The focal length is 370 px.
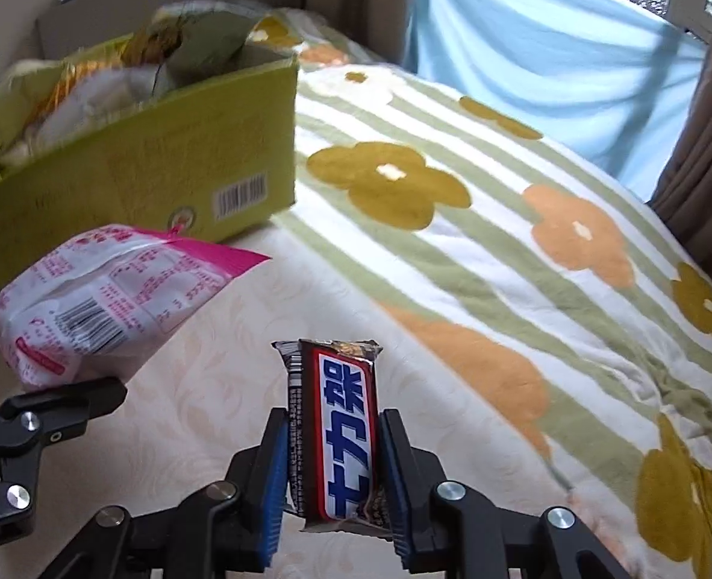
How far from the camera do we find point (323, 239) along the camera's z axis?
1.742 ft

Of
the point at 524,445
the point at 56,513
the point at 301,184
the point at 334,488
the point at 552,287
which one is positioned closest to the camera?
the point at 334,488

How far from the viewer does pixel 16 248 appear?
134 millimetres

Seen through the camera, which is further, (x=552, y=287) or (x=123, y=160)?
(x=552, y=287)

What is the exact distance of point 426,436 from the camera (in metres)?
0.191

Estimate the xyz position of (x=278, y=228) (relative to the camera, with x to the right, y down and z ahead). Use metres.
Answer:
(-0.060, -0.049, 0.285)

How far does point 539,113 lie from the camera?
114.6 centimetres

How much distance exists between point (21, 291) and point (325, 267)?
201 mm

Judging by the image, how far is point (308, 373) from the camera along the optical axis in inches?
3.84

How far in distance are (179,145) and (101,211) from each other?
0.187 feet

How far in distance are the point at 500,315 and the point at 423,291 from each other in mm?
121

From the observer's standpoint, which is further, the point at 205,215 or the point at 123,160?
the point at 205,215

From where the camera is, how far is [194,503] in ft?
0.202

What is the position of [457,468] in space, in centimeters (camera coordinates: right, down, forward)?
(5.7, 9.6, 18.0)

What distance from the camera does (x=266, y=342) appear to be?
0.709 ft

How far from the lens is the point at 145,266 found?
0.111 meters

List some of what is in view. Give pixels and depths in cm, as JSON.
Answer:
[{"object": "cream patterned sheet", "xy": [223, 374], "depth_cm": 19.7}, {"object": "blue cloth", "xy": [542, 55], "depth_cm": 100.8}, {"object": "box", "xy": [138, 181], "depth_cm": 17.4}]

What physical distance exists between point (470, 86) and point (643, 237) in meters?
0.910
